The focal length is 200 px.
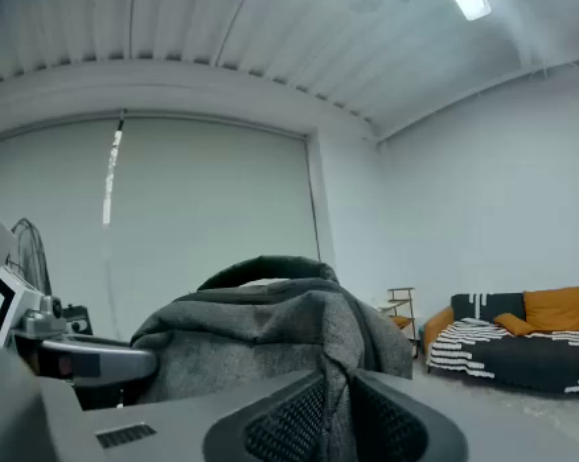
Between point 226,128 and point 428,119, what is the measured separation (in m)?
2.548

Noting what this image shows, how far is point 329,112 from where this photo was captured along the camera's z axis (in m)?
2.394

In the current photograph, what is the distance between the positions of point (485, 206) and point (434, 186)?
71.7 cm

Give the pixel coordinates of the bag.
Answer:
(257, 328)

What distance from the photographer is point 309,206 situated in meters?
2.379

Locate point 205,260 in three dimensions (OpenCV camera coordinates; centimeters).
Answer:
(-73.3, 23.8, 173.8)

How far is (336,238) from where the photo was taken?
2123mm

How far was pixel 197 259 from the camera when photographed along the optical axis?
171.2cm

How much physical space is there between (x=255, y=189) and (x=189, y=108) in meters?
1.042

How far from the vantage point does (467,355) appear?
1.050 meters

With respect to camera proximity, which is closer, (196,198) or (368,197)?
(196,198)

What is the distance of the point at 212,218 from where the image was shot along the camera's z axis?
1.847m

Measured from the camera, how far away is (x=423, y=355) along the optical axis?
5.994 ft

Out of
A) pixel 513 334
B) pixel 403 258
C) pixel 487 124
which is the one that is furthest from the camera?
pixel 403 258

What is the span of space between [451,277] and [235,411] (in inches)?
108.90

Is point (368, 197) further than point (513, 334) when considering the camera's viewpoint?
Yes

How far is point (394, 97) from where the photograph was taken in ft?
7.312

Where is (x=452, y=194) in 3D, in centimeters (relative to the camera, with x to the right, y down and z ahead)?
(194.7, -53.6, 197.2)
